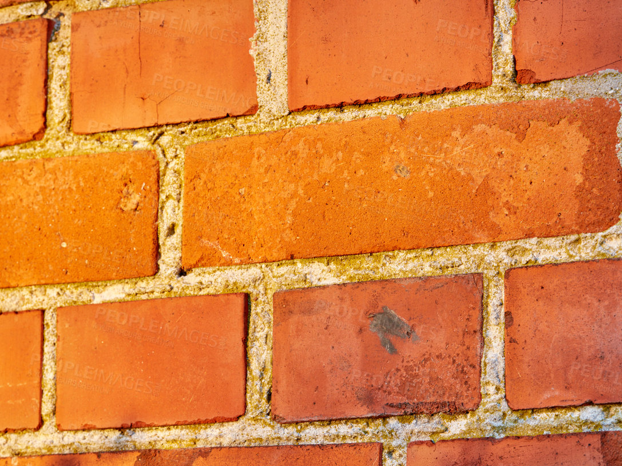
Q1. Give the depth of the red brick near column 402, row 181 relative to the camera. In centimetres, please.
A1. 51 cm

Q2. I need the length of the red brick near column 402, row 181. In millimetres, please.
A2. 225 mm

